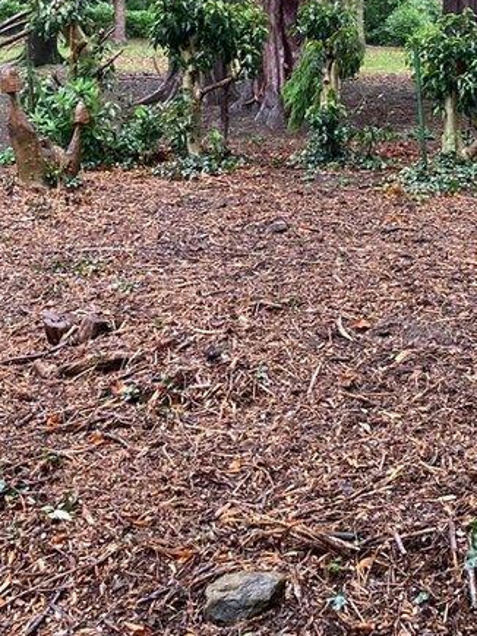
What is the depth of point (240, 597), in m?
2.309
